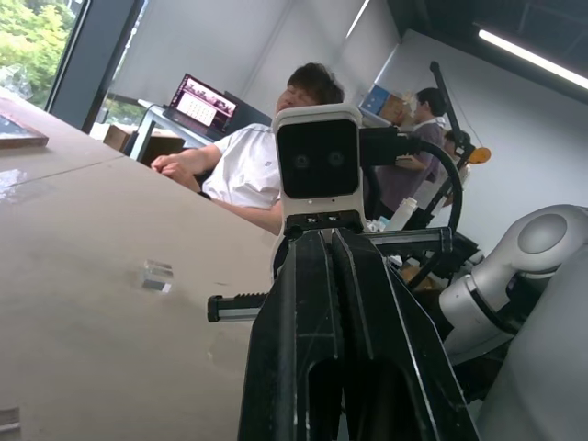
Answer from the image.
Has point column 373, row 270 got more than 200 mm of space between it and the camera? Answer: Nope
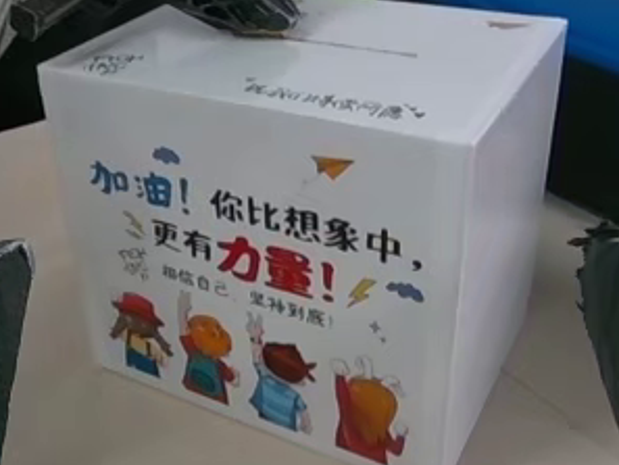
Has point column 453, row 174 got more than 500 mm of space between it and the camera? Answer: Nope
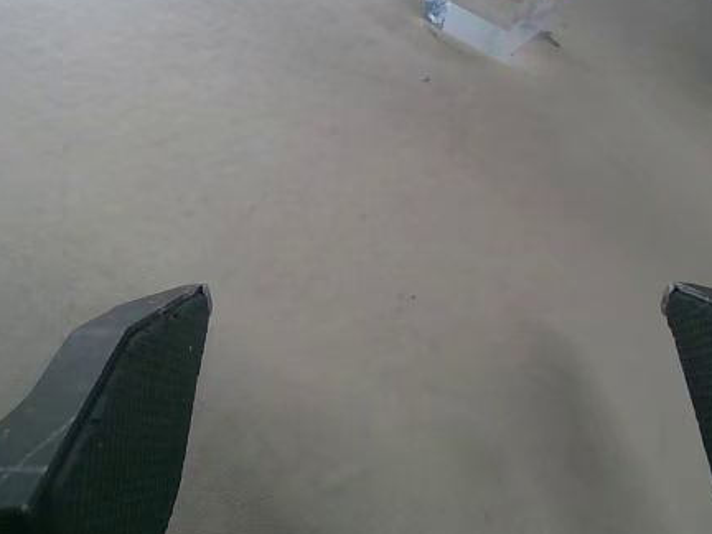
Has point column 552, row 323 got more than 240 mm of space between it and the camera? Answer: Nope
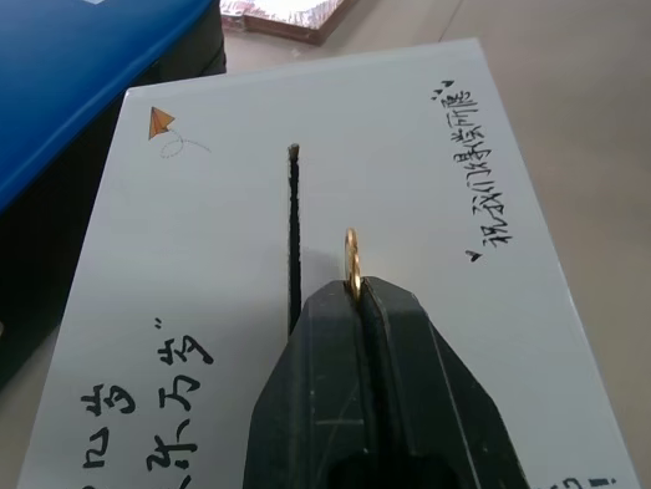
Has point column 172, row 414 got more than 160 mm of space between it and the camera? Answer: Nope
